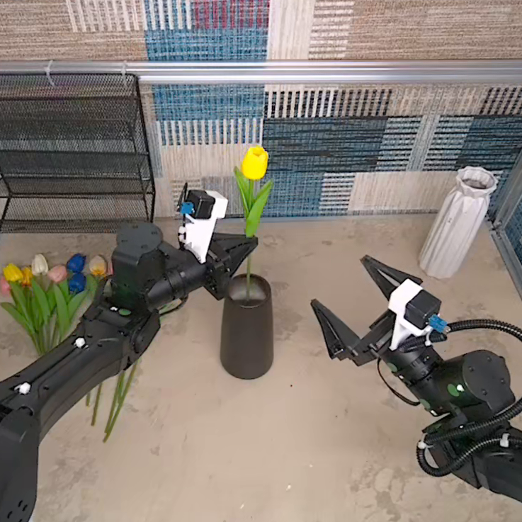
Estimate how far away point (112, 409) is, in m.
0.940
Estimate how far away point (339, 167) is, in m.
1.196
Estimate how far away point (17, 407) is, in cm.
48.2
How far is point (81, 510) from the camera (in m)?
0.836
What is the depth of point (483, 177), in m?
0.994
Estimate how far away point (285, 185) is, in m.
1.227
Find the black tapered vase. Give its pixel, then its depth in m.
(246, 333), 0.942 m
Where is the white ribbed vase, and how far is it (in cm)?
(449, 240), 104.6 cm
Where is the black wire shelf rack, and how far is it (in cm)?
(39, 153), 112.2 cm
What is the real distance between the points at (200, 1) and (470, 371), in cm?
70.7
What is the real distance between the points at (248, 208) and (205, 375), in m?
0.378
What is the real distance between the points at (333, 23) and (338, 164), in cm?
32.2
